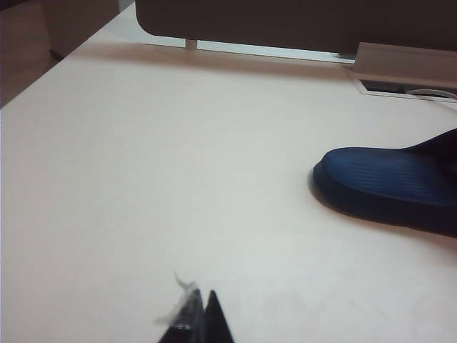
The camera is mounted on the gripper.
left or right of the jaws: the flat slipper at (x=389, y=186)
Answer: Should be right.
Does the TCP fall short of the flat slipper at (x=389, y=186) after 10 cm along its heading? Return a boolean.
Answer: True
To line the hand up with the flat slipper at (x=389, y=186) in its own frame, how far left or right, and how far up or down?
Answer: It's 14.9 cm to the right and 7.7 cm down.
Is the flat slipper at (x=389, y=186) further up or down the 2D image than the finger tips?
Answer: In the 2D image, the flat slipper at (x=389, y=186) appears further up.
